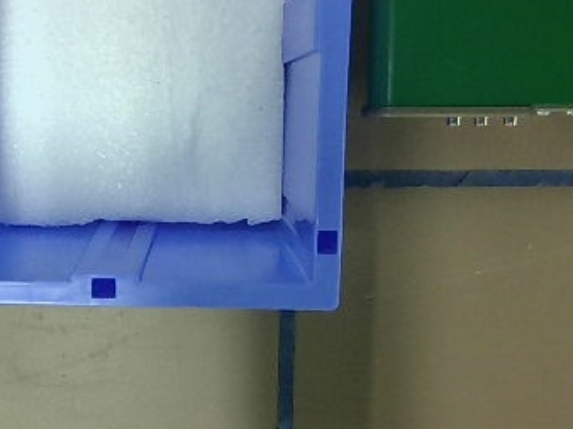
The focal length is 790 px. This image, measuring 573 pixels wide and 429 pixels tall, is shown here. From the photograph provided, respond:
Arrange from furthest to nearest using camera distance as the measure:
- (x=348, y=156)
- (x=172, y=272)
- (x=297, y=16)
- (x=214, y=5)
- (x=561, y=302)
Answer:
(x=561, y=302) > (x=348, y=156) > (x=214, y=5) > (x=297, y=16) > (x=172, y=272)

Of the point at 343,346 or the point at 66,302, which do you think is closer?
the point at 66,302

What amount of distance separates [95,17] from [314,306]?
196 millimetres

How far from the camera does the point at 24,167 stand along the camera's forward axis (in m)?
0.418

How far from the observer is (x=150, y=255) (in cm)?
37.7

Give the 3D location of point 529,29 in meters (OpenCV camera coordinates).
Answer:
(0.117, -0.090, 0.399)

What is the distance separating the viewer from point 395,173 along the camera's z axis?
0.478 meters

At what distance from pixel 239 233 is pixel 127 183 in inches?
2.65

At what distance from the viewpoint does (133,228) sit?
16.91 inches

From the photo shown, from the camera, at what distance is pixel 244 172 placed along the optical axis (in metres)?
0.434

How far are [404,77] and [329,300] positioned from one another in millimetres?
124

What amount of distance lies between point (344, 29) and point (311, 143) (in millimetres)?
52

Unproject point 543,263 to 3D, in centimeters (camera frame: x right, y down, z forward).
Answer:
(15.4, 3.0, 49.8)

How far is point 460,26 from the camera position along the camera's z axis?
395 mm

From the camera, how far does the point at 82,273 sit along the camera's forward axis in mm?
331

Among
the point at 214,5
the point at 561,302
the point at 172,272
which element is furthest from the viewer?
the point at 561,302

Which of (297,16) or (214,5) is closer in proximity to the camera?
(297,16)

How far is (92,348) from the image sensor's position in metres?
0.472

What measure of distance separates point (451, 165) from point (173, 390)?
217 mm

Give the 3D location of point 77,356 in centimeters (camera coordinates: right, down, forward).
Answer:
(-12.8, 8.8, 47.2)

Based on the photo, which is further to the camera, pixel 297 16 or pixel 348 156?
pixel 348 156

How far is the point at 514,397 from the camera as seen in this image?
509 millimetres

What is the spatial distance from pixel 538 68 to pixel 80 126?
9.27 inches
